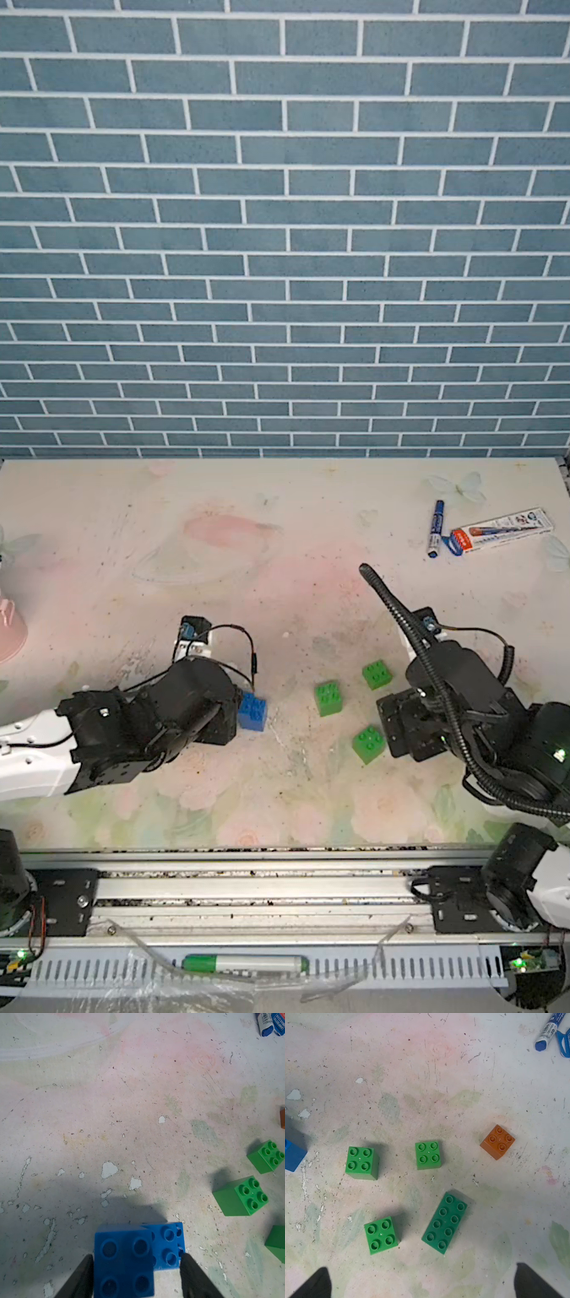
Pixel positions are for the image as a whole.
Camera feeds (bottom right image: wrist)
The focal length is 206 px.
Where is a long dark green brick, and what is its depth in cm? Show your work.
Position in the image: (445, 1222)
Edge pixels: (433, 1216), (456, 1229)
Apparent size = sqrt((456 - 433)**2 + (1229 - 1216)**2) = 26 px
Actual size ~ 3.2 cm
Distance from the camera = focal length * actual size / apparent size = 206 * 3.2 / 26 = 25.4 cm
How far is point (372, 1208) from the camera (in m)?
0.274
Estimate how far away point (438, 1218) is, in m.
0.252
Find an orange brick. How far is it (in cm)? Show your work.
Position in the image: (497, 1141)
Edge pixels: (488, 1134), (507, 1150)
Apparent size = sqrt((507 - 488)**2 + (1150 - 1134)**2) = 25 px
Actual size ~ 3.1 cm
Distance from the camera = focal length * actual size / apparent size = 206 * 3.1 / 25 = 25.5 cm
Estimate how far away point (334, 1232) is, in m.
0.266
